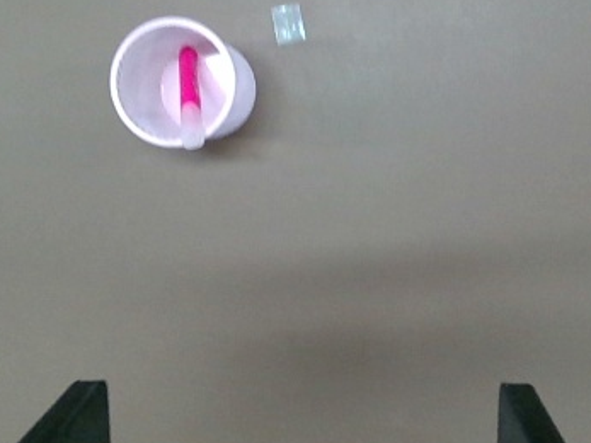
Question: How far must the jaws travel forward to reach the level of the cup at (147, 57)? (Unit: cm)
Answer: Approx. 35.5 cm.

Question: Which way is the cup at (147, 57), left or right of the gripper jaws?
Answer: Left, that's it.

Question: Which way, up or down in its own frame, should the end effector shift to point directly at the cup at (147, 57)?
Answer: Move up.

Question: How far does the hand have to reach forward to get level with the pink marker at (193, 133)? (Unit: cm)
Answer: 30.5 cm in the pointing direction.

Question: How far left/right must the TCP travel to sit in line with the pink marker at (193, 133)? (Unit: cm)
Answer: About 9.9 cm left, I think.

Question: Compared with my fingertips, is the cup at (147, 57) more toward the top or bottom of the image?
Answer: The cup at (147, 57) is closer to the top edge than the fingertips.

